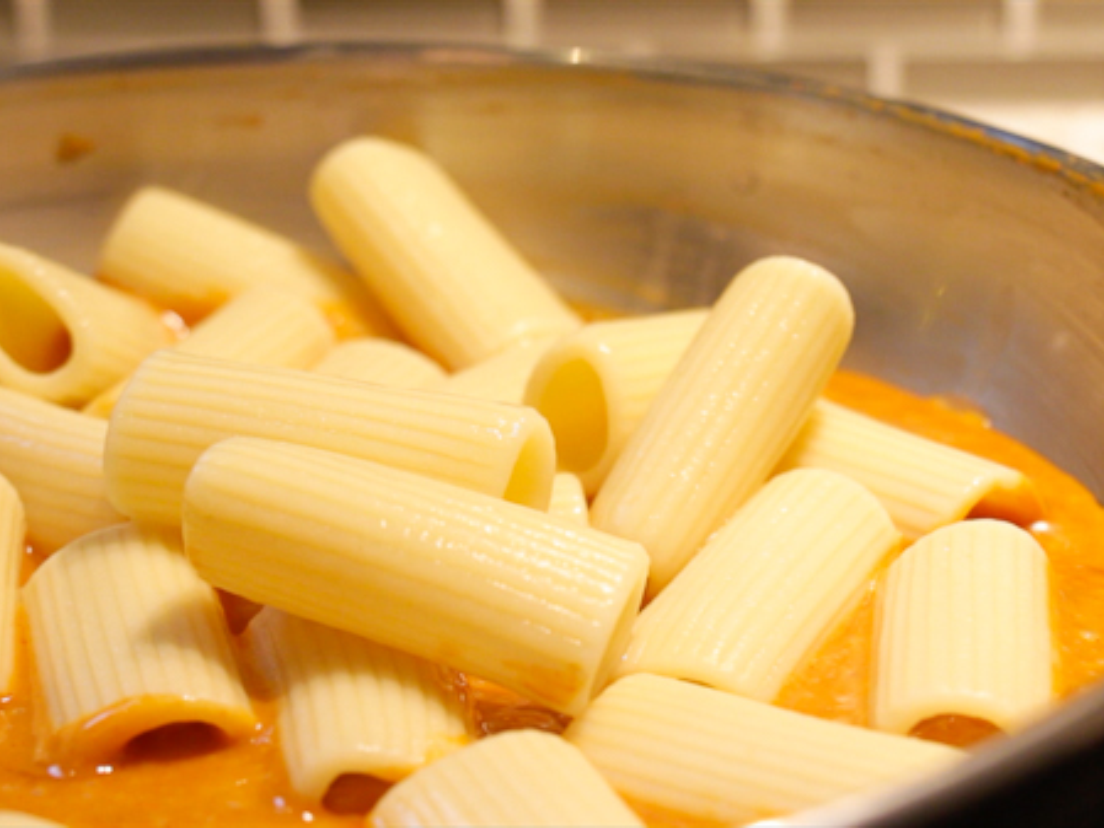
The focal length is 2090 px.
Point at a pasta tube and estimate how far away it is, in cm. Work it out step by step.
Location: (416, 566)
Opposite edges: (185, 492), (628, 630)
Size in the image = √((628 − 185)² + (630 − 492)²) = 464 px
True size ≈ 4.6 cm
Depth = focal length × true size ÷ size in the image = 2090 × 4.6 ÷ 464 = 20.7 cm
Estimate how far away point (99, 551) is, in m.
0.23
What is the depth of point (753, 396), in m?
0.24
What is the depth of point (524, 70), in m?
0.31
